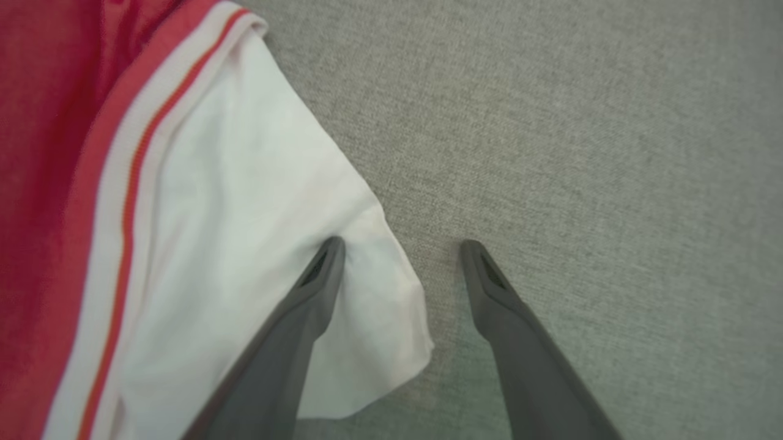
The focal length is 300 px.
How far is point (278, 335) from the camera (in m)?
0.071
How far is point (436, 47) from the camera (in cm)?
10.1
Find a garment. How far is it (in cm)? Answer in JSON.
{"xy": [218, 184], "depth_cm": 9.9}
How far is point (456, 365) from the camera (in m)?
0.097
